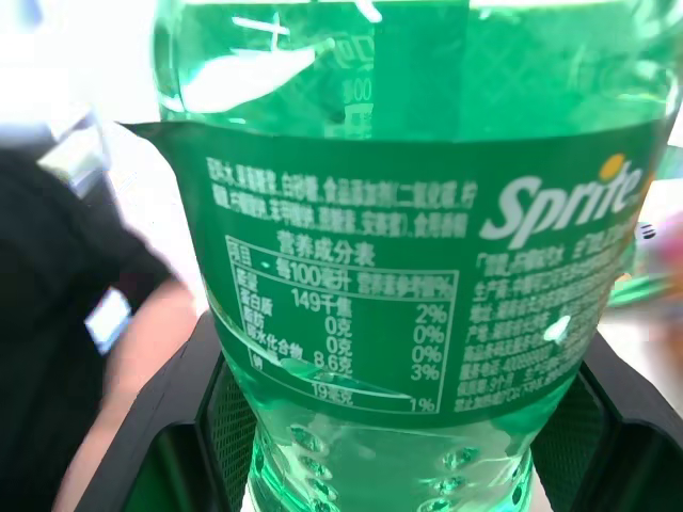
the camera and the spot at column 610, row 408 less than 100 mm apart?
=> yes
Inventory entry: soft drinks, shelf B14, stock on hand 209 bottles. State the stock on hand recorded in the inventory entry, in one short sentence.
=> The stock on hand is 209 bottles.
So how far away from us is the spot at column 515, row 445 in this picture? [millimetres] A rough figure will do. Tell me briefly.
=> 67 mm.
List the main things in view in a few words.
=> Green bottle, black gripper jaws, person's arm
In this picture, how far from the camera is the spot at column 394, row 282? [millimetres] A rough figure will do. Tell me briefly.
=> Somewhere near 59 mm.
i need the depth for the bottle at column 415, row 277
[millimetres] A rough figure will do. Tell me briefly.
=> Depth: 58 mm.
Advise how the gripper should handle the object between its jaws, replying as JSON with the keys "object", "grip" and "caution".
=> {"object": "green plastic bottle", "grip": "hold it around the sides with gentle, even pressure", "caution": "avoid squeezing hard, as the thin plastic can dent"}
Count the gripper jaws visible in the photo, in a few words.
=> Two gripper jaws
